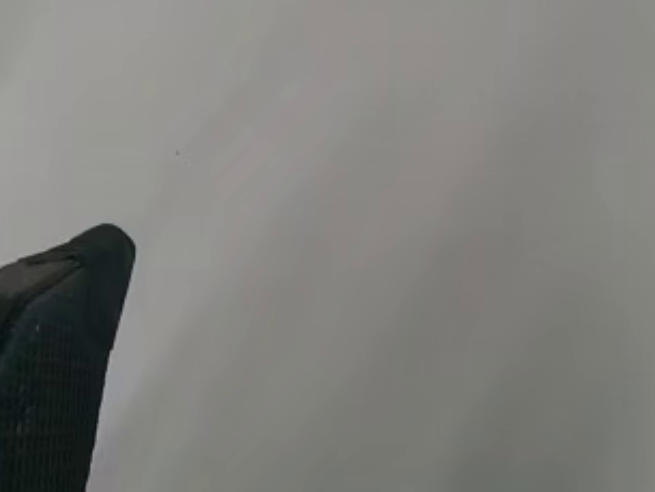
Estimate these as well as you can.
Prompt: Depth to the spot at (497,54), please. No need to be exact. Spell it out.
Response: Two hundred thirty-two millimetres

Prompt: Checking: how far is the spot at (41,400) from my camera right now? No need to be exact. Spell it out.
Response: Seventy-six millimetres

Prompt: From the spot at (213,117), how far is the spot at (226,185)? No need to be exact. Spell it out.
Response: Twenty-two millimetres

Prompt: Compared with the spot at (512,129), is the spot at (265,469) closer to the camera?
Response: Yep

